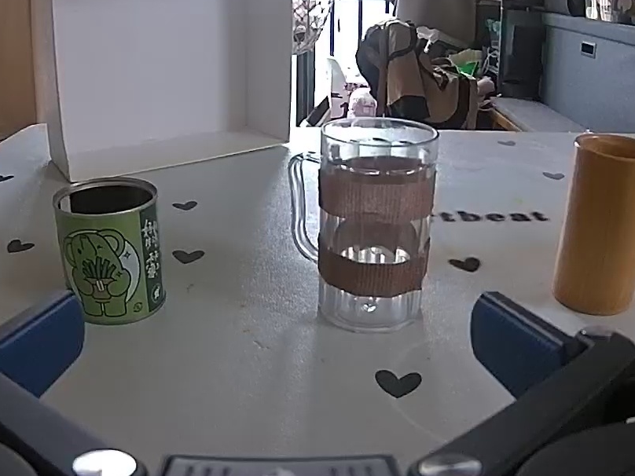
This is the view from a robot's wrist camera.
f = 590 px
<question>If the camera rolled a full turn around its lens axis, which side of the image would the green tin cup be on, right or left?</question>
<answer>left</answer>
<question>Would shoving the white box at (170, 49) leftward bring it closer to the middle of the picture?</question>
<answer>no</answer>
<question>If the camera rolled a half turn around its lens axis, which side of the image would the green tin cup be on, left or right?</question>
<answer>right</answer>
